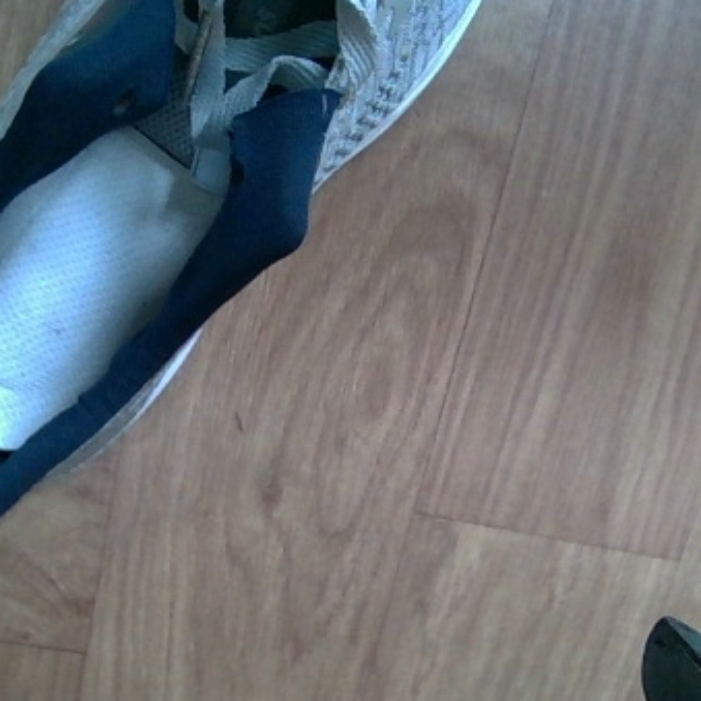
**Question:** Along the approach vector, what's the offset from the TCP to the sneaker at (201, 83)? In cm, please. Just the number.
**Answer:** 11.1

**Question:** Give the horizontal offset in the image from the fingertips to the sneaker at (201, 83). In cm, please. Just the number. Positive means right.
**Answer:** -1.5

